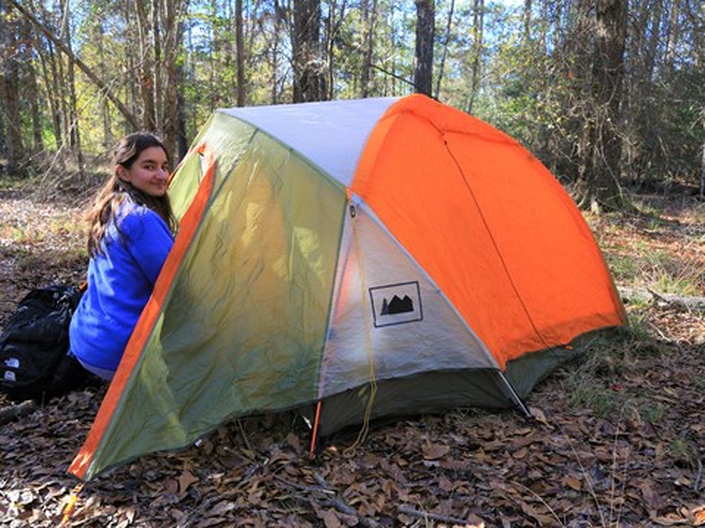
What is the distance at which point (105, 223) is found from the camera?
3095 mm

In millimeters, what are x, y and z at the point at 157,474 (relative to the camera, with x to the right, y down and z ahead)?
(-965, 1047, 2828)

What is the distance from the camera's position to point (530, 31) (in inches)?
416

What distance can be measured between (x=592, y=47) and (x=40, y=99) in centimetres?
1923

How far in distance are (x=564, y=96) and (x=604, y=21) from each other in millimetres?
1251

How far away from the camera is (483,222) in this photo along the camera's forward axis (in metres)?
3.69

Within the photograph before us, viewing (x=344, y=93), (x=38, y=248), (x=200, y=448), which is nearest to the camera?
(x=200, y=448)

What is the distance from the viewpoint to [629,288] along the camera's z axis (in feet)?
17.9

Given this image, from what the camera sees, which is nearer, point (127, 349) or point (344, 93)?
point (127, 349)

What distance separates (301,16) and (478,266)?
26.1 feet

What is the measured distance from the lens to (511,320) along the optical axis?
363 cm

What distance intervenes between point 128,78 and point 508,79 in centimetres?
823

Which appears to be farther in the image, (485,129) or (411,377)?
(485,129)

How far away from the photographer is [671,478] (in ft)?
8.99

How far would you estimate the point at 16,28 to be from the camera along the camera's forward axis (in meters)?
14.6

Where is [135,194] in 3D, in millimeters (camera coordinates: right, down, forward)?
(-1213, -391, 3197)

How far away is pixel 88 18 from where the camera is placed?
11.7 m

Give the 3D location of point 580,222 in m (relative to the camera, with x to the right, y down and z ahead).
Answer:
(1.79, -0.33, 4.37)

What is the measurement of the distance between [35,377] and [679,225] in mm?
10041

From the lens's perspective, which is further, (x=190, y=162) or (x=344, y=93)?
(x=344, y=93)

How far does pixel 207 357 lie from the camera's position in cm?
307

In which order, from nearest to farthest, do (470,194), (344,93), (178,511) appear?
(178,511)
(470,194)
(344,93)

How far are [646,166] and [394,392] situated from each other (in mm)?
17330
